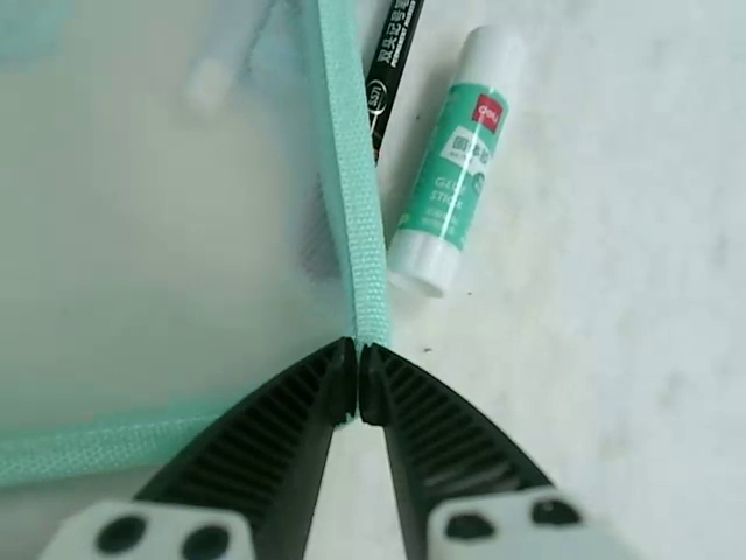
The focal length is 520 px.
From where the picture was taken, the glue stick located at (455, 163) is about 15.2 cm away.
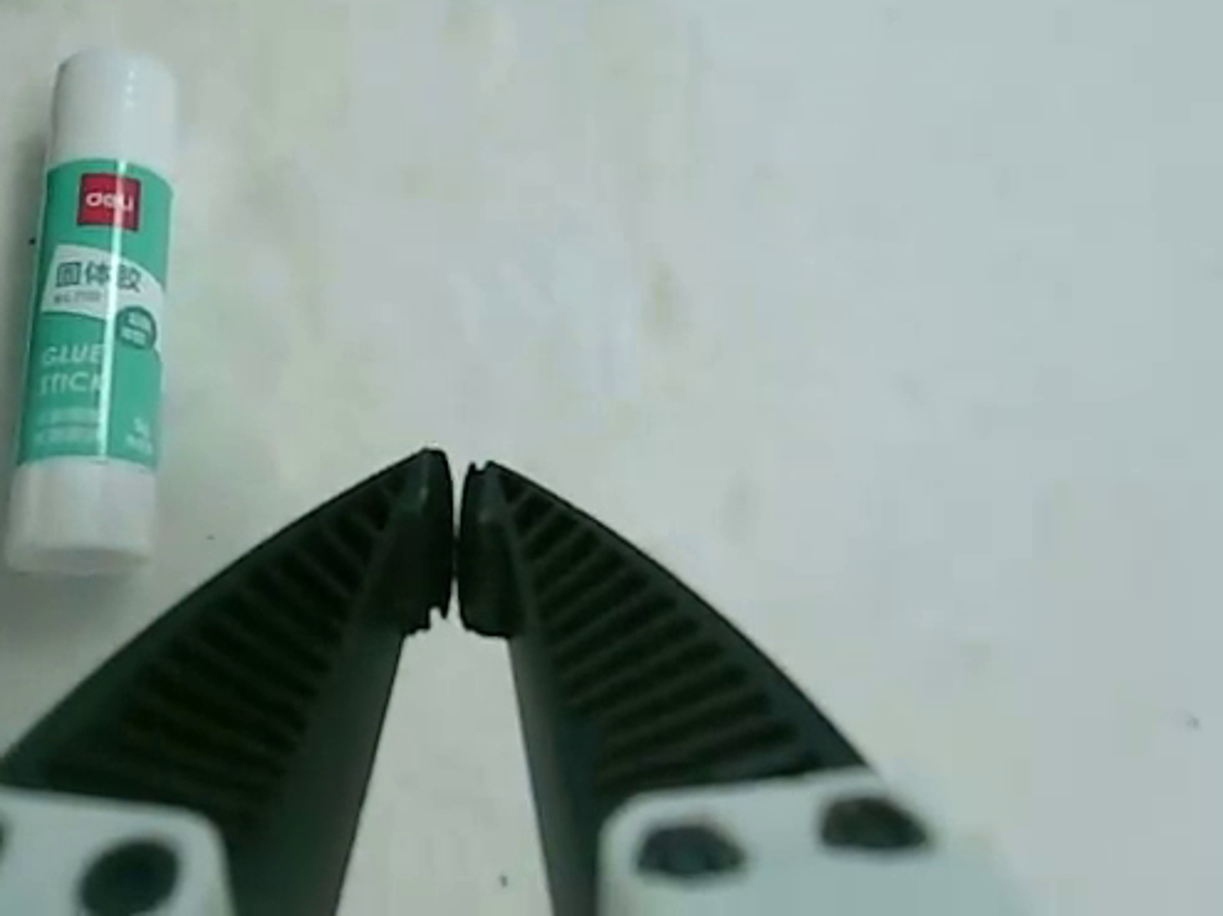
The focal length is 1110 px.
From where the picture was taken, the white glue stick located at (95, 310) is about 16.8 cm away.
